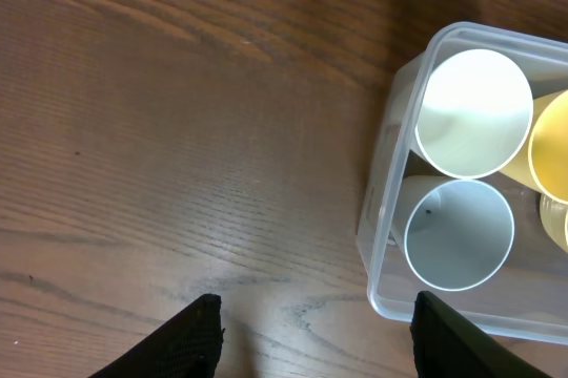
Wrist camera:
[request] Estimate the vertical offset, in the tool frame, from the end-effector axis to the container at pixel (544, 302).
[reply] You'd move 7.2 in down.
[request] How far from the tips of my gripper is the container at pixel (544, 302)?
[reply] The container at pixel (544, 302) is 14.0 in away.
